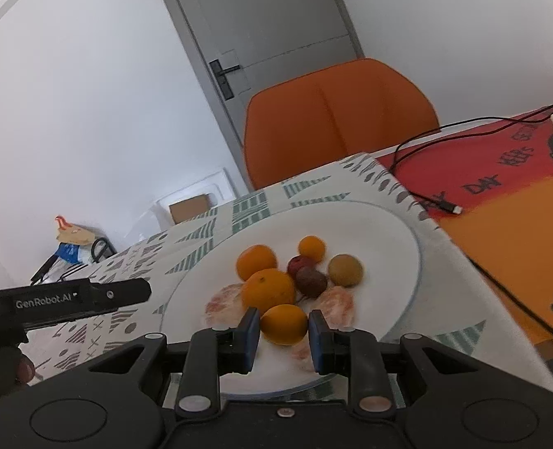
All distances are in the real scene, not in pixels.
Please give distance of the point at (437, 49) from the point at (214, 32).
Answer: 111.2 centimeters
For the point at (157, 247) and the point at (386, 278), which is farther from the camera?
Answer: The point at (157, 247)
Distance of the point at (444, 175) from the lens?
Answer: 34.3 centimeters
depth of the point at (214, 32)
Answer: 137.7 centimeters
